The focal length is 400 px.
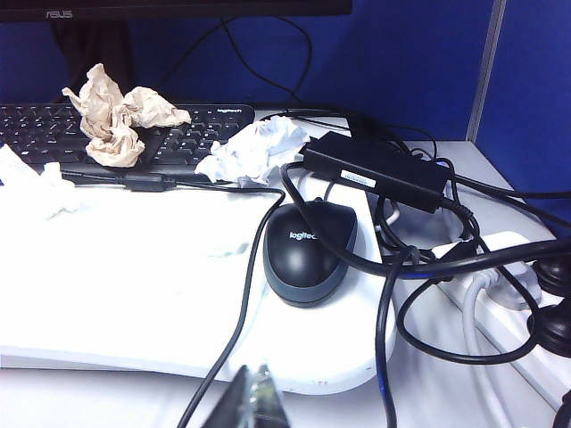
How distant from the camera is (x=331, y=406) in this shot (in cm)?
24.0

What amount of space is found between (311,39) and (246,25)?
0.092m

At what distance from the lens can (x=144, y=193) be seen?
0.379m

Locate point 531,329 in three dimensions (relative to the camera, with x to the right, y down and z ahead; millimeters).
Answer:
(153, 74, 259)

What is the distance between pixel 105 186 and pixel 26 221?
74mm

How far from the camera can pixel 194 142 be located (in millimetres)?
422

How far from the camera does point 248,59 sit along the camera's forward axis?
0.588 m

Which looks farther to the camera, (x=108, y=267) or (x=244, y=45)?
(x=244, y=45)

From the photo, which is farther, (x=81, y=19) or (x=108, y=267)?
(x=81, y=19)

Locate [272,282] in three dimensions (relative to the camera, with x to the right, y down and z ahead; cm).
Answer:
(-1.1, 4.2, 24.6)

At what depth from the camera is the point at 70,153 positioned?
407 millimetres

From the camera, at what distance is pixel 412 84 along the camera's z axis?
0.600m

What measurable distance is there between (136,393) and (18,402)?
7.2 cm

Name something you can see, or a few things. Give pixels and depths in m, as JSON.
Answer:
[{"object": "mouse", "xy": [308, 251], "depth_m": 0.243}]

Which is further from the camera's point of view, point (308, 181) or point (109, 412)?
point (308, 181)

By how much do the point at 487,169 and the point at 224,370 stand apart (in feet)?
1.562

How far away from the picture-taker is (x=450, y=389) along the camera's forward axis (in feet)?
0.824

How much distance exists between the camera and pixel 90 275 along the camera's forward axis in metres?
0.281
